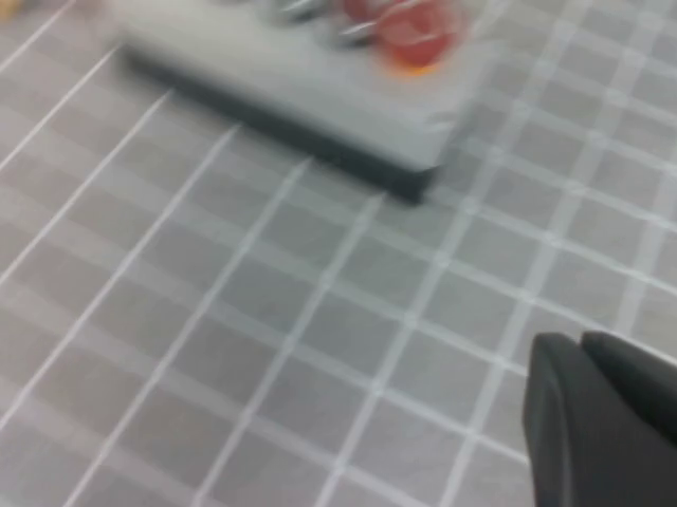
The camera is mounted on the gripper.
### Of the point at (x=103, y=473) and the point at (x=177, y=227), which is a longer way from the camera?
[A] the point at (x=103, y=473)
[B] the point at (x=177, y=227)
B

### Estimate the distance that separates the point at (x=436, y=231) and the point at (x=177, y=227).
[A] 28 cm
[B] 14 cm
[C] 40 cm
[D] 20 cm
B

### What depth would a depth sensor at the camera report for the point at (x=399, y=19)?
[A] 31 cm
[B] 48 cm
A

